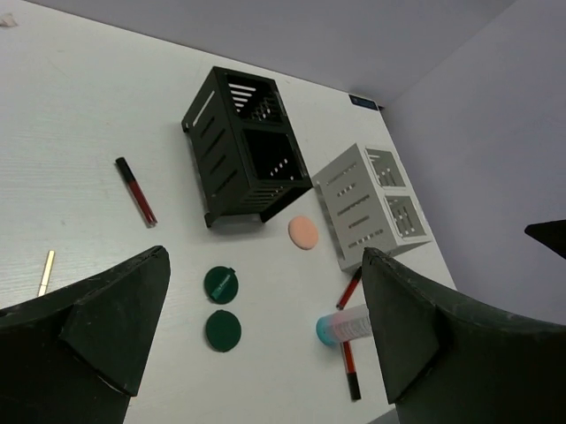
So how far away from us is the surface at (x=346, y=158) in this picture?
61.0 centimeters
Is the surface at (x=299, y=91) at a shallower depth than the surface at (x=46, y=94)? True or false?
False
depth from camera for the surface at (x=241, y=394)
44.0 centimeters
